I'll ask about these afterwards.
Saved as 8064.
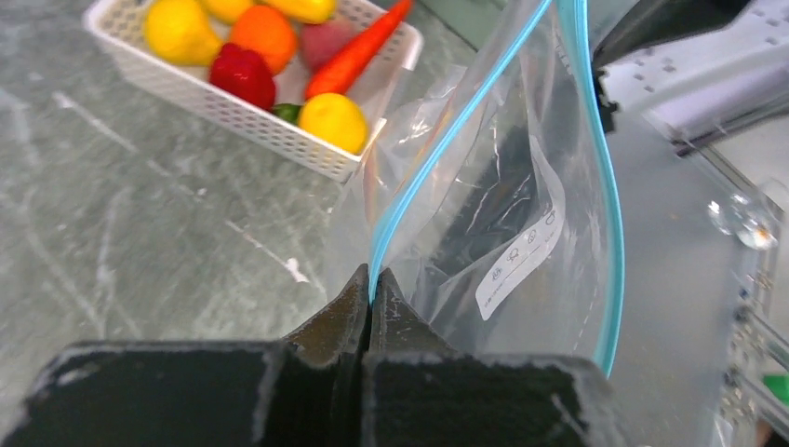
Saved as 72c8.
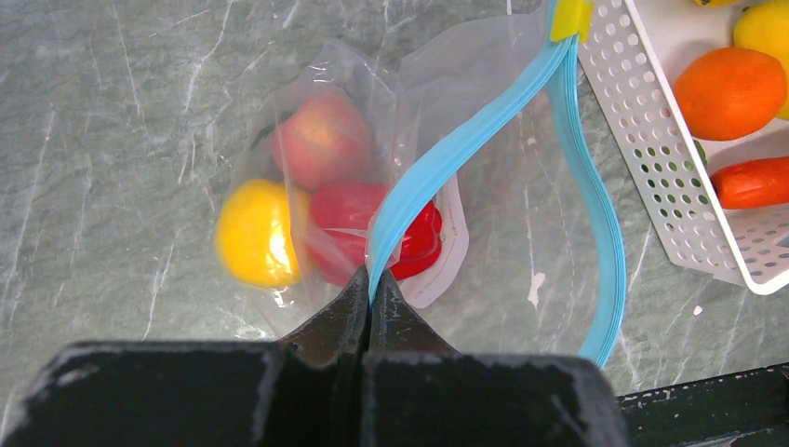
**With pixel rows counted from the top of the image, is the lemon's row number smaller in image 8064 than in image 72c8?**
yes

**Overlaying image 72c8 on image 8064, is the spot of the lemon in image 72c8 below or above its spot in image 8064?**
below

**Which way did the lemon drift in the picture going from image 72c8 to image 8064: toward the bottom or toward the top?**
toward the top

